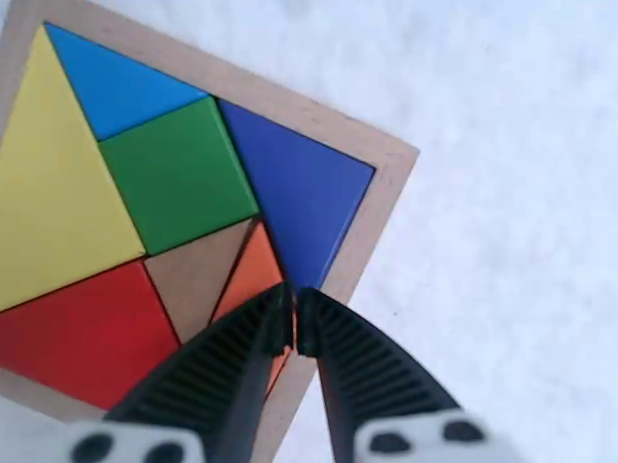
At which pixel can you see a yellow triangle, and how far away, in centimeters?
(44, 203), 12.7 centimeters

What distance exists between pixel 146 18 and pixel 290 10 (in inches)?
1.58

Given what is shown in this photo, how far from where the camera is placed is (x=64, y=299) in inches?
5.20

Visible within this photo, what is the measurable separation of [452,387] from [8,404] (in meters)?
0.142

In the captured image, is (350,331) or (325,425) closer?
(350,331)

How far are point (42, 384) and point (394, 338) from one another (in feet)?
0.357

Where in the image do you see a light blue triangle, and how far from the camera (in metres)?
(111,83), 0.122 metres

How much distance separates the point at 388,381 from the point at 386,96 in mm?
78

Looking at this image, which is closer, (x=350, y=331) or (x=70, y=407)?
(x=350, y=331)

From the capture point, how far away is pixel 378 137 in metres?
0.126

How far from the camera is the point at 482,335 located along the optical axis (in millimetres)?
139

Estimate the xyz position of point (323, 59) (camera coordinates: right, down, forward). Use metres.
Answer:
(0.004, -0.048, 0.126)

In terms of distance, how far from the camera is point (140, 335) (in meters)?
0.134

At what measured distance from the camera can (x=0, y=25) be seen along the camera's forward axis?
0.127 meters

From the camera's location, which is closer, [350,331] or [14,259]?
[350,331]

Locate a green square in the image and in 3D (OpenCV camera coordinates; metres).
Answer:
(178, 172), at (-0.036, -0.016, 0.125)

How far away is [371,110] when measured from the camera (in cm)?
12.8

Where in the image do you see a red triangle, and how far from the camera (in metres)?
(77, 337), 0.134 metres

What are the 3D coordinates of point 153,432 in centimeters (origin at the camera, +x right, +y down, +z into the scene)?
(-2.7, 3.5, 7.8)

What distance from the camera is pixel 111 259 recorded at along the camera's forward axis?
12.9 cm

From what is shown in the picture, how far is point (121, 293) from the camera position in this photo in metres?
0.132
